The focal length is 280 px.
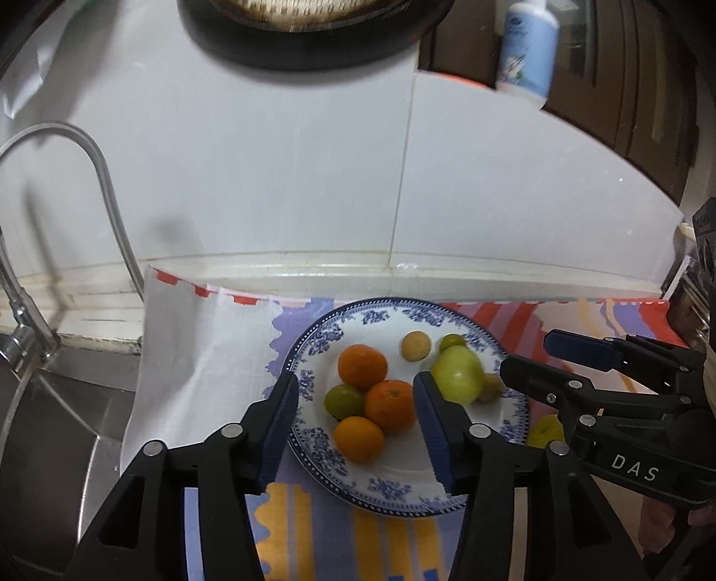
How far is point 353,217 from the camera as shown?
10.35 inches

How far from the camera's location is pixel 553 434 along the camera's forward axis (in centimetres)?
15.0

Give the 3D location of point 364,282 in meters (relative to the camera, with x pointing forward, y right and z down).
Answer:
(0.292, 0.007, -0.009)

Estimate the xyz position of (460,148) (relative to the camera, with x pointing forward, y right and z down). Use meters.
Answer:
(0.224, 0.094, -0.132)

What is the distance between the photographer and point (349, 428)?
0.170 meters

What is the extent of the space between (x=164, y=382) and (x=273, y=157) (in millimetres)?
213

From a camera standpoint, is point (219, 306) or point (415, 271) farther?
point (415, 271)

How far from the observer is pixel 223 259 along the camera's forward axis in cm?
27.3

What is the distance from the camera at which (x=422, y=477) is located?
0.534ft

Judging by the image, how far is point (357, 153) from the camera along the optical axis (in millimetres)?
224

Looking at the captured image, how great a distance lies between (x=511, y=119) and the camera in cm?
20.3

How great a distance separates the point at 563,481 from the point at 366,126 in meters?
0.253

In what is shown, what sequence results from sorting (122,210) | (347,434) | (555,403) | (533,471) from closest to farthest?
(533,471), (555,403), (347,434), (122,210)

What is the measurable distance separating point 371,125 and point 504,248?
0.667 ft

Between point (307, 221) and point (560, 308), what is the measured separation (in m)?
0.353

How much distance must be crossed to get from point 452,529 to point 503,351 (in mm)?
176

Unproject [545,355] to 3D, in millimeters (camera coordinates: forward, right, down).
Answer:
(267, 217, 72)

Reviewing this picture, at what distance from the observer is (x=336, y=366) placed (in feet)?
0.782

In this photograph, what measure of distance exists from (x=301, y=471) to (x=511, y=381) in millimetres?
150

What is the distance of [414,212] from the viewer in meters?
0.264

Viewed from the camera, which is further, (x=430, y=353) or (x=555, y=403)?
(x=430, y=353)

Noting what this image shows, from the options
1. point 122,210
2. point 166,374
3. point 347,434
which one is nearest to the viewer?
point 347,434

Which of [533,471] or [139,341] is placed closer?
[533,471]
